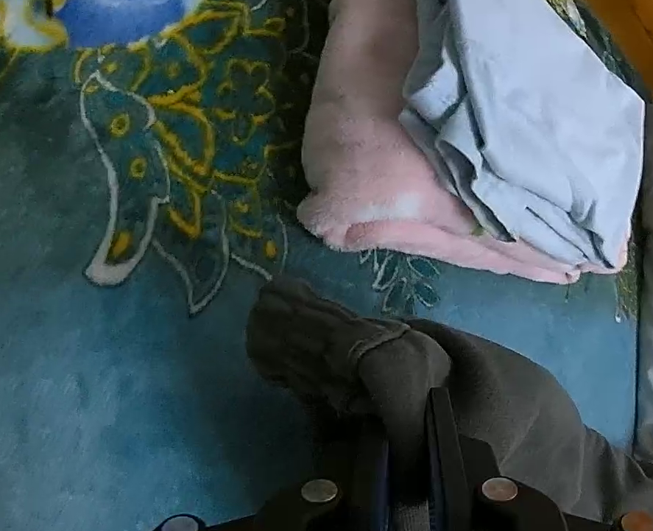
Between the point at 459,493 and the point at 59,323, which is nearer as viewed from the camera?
the point at 459,493

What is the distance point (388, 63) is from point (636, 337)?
56.6 centimetres

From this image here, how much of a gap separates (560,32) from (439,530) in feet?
1.02

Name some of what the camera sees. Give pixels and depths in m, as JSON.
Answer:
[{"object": "dark grey garment", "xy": [320, 346], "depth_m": 0.122}, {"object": "teal floral blanket", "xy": [62, 390], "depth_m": 0.150}, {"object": "light blue garment", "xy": [526, 88], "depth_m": 0.208}]

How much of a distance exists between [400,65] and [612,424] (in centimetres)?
50.7

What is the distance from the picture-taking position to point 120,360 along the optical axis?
166 mm

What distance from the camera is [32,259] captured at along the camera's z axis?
149 millimetres

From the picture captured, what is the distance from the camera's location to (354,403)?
0.11 metres

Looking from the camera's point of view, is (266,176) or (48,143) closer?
(48,143)

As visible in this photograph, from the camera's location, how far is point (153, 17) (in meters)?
0.18

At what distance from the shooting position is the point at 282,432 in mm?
205

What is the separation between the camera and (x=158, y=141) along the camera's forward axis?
183mm

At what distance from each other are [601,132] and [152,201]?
11.40 inches

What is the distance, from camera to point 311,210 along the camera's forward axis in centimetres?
20.1

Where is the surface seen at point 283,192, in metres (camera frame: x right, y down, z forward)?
(-0.021, -0.036, 0.221)

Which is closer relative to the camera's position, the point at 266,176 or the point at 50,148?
the point at 50,148

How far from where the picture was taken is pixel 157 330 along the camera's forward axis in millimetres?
177

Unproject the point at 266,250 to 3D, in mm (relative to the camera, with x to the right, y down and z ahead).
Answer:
(-28, -7, 212)
